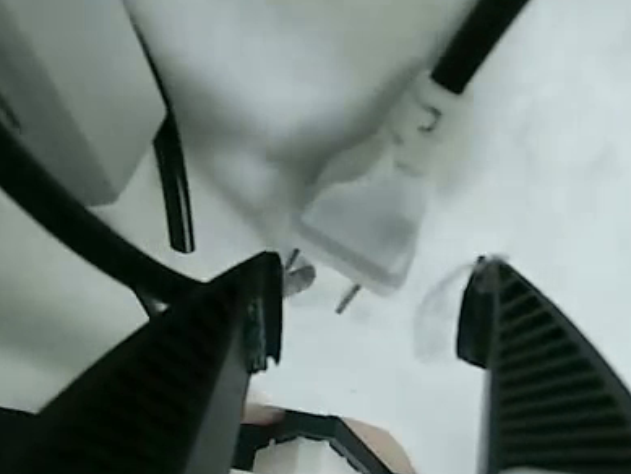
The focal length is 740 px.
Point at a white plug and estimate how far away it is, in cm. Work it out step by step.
Location: (359, 223)
Edges: (322, 173), (426, 205)
Span in the image = sqrt((426 - 322)^2 + (205 - 173)^2) = 109 px
Physical span ≈ 1.8 cm
Depth = focal length * physical span / span in the image = 740 * 1.8 / 109 = 12.2 cm
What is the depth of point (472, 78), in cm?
10.5
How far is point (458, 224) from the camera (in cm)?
13.3
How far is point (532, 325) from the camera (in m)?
0.108
